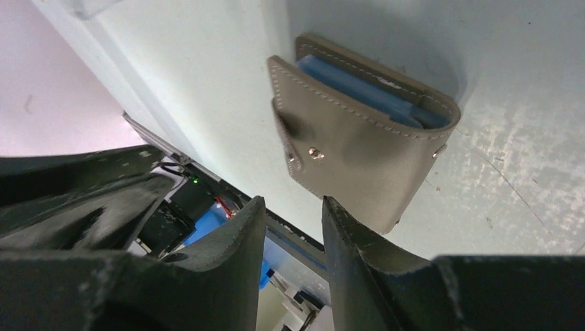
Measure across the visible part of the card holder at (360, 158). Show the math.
True size ≈ 7.9 cm
Edges: (270, 78), (427, 173)
Apparent size = √((427 − 270)² + (173 − 78)²) = 184 px
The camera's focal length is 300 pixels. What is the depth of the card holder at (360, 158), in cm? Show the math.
Depth = focal length × true size / apparent size = 300 × 7.9 / 184 = 12.9 cm
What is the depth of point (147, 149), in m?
0.168
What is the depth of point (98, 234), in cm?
14.9
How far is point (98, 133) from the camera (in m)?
0.653
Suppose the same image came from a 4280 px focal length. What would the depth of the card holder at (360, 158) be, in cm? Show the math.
Depth = focal length × true size / apparent size = 4280 × 7.9 / 184 = 183.8 cm
